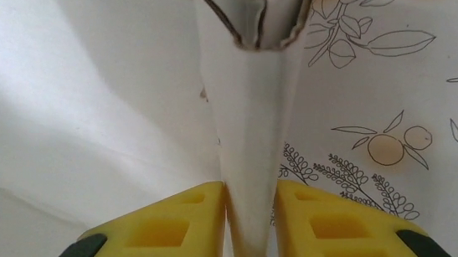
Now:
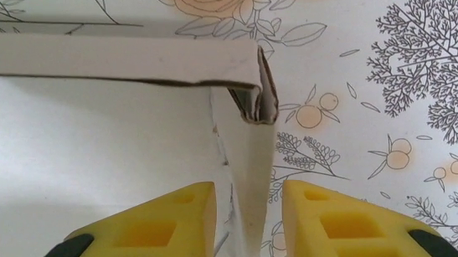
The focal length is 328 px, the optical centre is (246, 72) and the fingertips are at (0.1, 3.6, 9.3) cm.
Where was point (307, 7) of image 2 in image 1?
[413, 8]
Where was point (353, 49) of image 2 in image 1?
out of view
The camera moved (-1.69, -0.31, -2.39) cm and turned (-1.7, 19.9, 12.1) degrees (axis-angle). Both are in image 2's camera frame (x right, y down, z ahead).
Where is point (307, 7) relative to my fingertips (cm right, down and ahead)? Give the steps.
In image 1: (413, 8)
Lens distortion: small
Without the rotation = (413, 8) rotated by (1.7, -19.9, -12.1) degrees = (272, -15)
Parallax in x = 272 - 307 = -35 px
Pixels from centre = 272 - 246 = 26 px
Depth = (focal length * move right - pixels from centre * move ahead) / parallax = (328 * (-1.69) - 26 * (-2.39)) / (-35) = (-554.32 - (-62.14)) / (-35) = -492.18 / (-35) = 14.1 cm
Right of the camera = (x - centre x) * depth / focal length = (307 - 246) * 14.1 / 328 = 2.6 cm
Down from the camera = (y - centre y) * depth / focal length = (7 - 72) * 14.1 / 328 = -2.8 cm
Offset = (right, down, depth) - fingertips = (2.6, -2.8, 14.1) - (0.1, 3.6, 9.3) = (2.5, -6.4, 4.8) cm
Would the fingertips close on that exact spot? no
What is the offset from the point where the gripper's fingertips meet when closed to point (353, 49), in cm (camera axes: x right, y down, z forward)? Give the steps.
In image 1: out of view, so can't triangulate
Depth by eye ≈ 14.5 cm
Right of the camera = (x - centre x) * depth / focal length = (353 - 246) * 14.5 / 328 = 4.7 cm
Down from the camera = (y - centre y) * depth / focal length = (49 - 72) * 14.5 / 328 = -1.0 cm
Offset = (right, down, depth) - fingertips = (4.7, -1.0, 14.5) - (0.1, 3.6, 9.3) = (4.6, -4.6, 5.2) cm
Would the fingertips close on that exact spot? no
